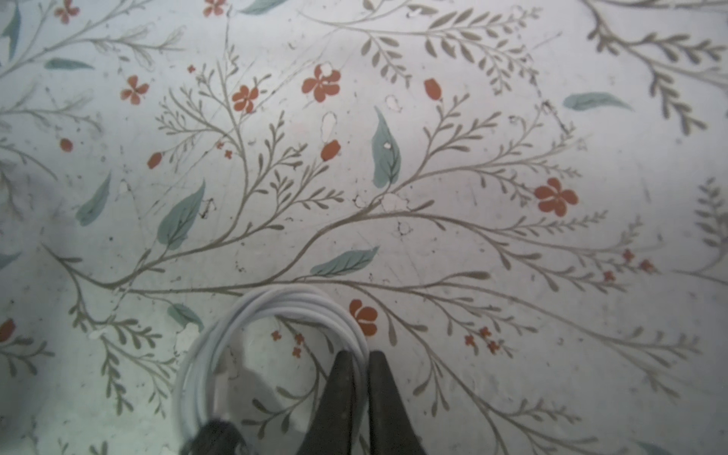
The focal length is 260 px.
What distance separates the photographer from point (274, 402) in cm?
10.1

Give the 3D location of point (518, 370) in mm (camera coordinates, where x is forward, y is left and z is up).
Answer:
(94, -58, -51)

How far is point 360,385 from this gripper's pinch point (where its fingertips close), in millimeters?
7

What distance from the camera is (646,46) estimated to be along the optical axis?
0.330 ft

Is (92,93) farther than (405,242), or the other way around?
(92,93)

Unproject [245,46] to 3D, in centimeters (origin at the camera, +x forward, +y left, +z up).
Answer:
(12.0, 5.4, 7.8)

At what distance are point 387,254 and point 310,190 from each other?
0.041 metres

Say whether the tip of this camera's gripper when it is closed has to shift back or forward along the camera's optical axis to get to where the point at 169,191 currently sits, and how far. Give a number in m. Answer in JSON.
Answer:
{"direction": "forward", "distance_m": 0.021}

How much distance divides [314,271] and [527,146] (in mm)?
98

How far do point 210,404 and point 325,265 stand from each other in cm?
7.0

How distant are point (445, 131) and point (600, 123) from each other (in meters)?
0.059

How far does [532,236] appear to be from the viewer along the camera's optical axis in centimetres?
9.8

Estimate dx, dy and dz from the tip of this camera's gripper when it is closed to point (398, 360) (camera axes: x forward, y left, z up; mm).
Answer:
(3, -14, 1)

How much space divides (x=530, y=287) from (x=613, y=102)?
7.6 cm

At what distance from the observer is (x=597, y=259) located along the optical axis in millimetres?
95

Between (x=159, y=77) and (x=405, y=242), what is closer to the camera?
(x=405, y=242)

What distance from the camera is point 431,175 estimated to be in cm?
10.4

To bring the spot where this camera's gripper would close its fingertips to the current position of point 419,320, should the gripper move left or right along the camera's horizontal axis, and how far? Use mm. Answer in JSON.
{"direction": "right", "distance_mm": 23}

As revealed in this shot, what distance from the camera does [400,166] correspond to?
0.348 feet

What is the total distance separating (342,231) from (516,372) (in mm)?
82

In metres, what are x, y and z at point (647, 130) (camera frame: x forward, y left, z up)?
(0.097, -0.110, 0.033)

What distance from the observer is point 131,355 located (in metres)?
0.110

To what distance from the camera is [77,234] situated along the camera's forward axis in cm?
11.9

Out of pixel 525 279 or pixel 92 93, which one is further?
pixel 92 93

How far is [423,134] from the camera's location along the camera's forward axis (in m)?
0.107
